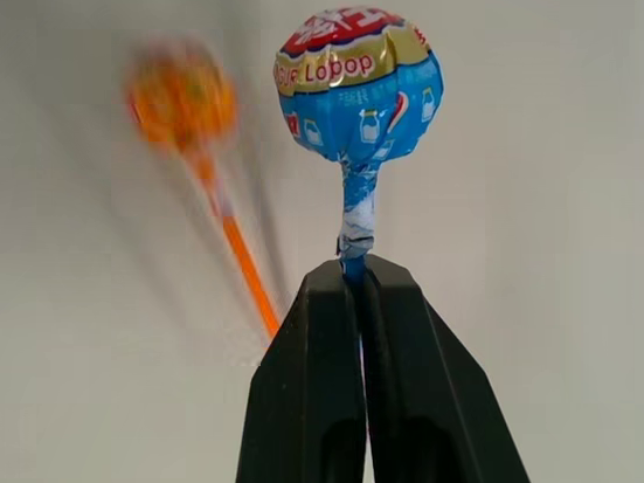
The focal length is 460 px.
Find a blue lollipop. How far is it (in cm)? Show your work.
Pixel: (359, 84)
Edges: (317, 153), (439, 105)
Apparent size = sqrt((439 - 317)^2 + (153 - 105)^2) = 131 px
Physical size: about 2.6 cm
Depth = focal length * physical size / apparent size = 460 * 2.6 / 131 = 9.1 cm
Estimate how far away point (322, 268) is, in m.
0.09
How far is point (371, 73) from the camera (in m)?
0.09
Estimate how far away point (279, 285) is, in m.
0.15
